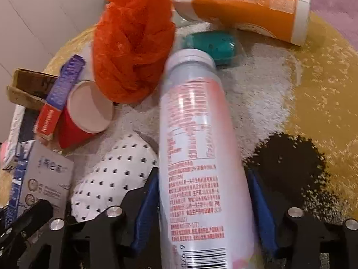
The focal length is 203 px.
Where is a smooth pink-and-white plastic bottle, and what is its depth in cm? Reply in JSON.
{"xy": [203, 174], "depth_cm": 9.7}
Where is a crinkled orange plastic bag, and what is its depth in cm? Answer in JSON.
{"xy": [134, 36], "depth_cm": 13.6}
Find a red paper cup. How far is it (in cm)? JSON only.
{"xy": [82, 121], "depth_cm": 17.1}
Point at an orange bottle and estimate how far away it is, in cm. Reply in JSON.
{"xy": [249, 10], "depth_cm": 15.0}
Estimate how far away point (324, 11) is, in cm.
51.2
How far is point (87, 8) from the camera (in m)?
1.424
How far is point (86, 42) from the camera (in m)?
0.304
